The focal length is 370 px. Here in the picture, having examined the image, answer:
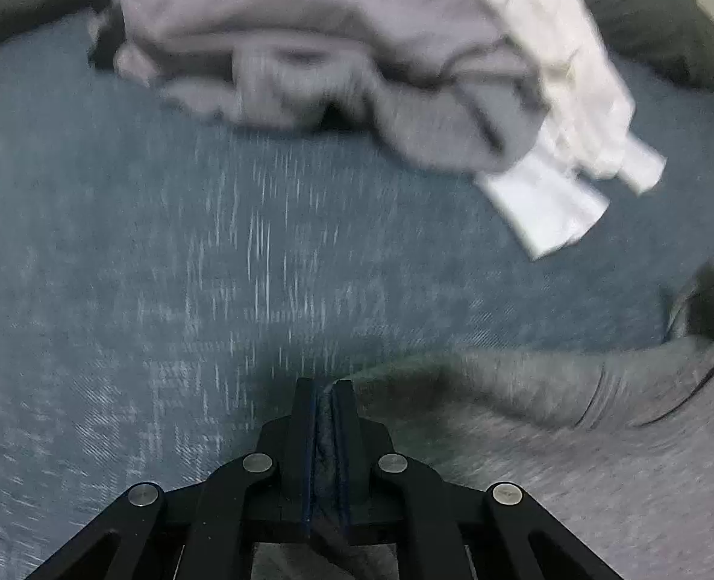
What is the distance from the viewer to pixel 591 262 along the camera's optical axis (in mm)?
220

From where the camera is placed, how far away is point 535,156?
249 mm

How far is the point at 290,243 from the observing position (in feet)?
0.600

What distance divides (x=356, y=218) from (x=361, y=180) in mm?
28

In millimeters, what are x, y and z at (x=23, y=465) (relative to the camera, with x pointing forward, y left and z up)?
(107, 155, -85)

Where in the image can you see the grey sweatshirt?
[591,459]

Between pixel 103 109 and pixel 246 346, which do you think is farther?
pixel 103 109

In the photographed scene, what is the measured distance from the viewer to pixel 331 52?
201 mm

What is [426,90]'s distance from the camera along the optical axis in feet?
0.768

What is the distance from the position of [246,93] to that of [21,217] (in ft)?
0.556

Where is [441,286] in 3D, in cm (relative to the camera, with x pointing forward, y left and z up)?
(18.8, -4.4, 0.2)

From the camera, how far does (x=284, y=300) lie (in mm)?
169

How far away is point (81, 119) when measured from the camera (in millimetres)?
207

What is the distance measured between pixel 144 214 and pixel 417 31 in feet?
0.698

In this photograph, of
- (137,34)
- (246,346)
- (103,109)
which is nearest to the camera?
(246,346)

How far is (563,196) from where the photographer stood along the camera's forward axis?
230 mm

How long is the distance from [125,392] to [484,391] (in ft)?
0.486

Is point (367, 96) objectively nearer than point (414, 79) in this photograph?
Yes
